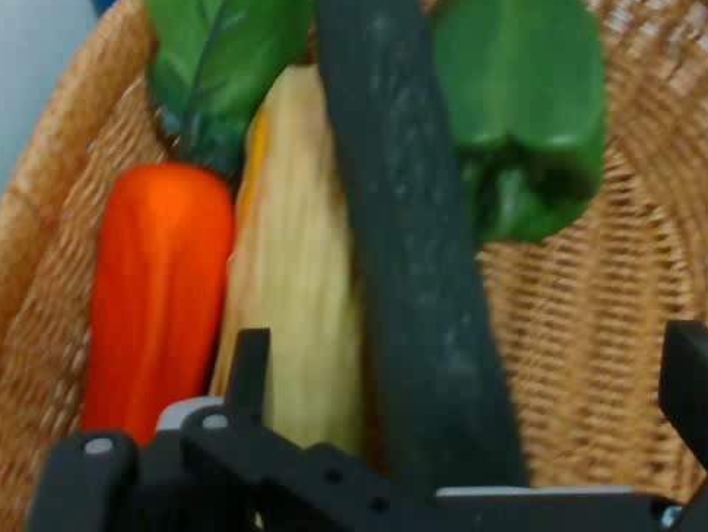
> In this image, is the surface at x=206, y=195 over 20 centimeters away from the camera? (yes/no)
Yes
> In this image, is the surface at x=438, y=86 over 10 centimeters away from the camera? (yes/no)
Yes
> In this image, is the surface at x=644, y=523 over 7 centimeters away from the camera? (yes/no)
Yes
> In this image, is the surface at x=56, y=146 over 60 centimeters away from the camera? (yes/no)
No
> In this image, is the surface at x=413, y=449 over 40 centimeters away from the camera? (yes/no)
No
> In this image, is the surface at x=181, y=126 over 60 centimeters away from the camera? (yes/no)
No
